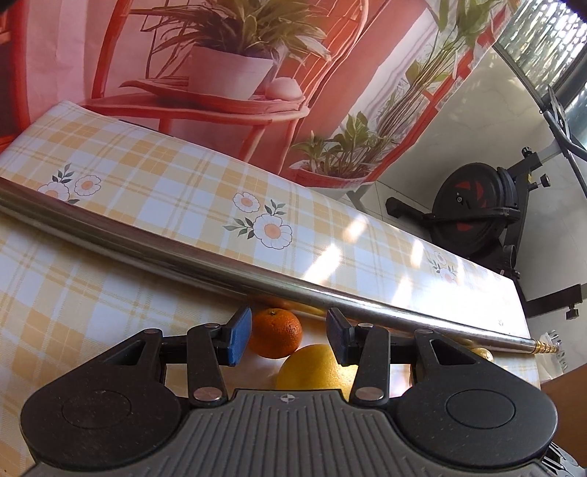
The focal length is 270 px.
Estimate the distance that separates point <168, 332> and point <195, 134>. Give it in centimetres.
It comes to 38 cm.

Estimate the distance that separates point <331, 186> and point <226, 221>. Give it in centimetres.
It comes to 65 cm.

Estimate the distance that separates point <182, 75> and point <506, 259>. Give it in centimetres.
It comes to 95 cm.

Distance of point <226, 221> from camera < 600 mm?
Yes

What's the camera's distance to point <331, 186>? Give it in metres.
About 0.84 m.

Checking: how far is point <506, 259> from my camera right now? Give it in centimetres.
Somewhere near 66 cm.

